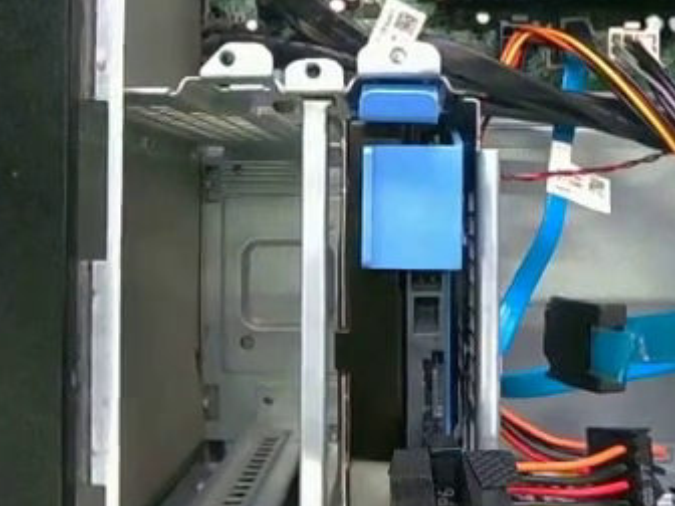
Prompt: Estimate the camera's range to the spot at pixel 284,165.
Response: approx. 324 mm

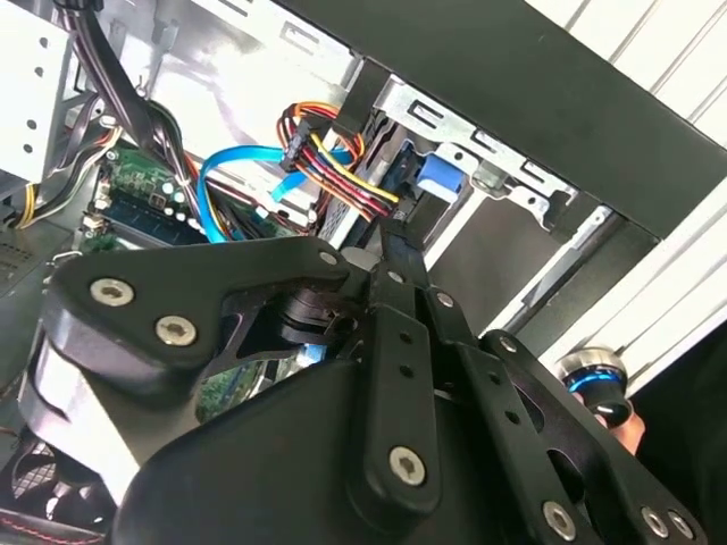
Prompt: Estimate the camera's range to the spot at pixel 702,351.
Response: approx. 480 mm

